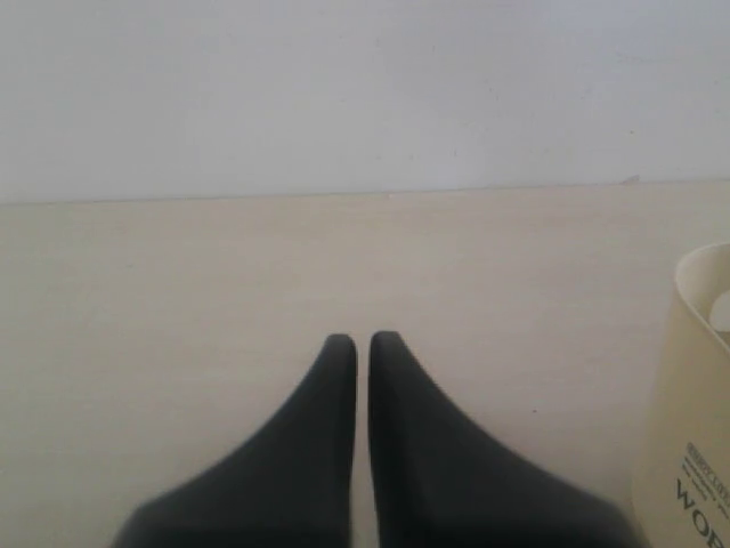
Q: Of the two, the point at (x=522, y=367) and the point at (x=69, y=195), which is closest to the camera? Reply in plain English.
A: Comparing the point at (x=522, y=367) and the point at (x=69, y=195), the smaller distance from the camera belongs to the point at (x=522, y=367).
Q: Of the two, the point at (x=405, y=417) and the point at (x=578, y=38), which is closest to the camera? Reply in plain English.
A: Comparing the point at (x=405, y=417) and the point at (x=578, y=38), the smaller distance from the camera belongs to the point at (x=405, y=417).
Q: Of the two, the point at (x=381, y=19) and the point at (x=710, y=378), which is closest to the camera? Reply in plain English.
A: Comparing the point at (x=381, y=19) and the point at (x=710, y=378), the smaller distance from the camera belongs to the point at (x=710, y=378).
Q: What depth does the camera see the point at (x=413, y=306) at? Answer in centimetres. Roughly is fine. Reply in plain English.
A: The point at (x=413, y=306) appears at a camera distance of 48 cm.
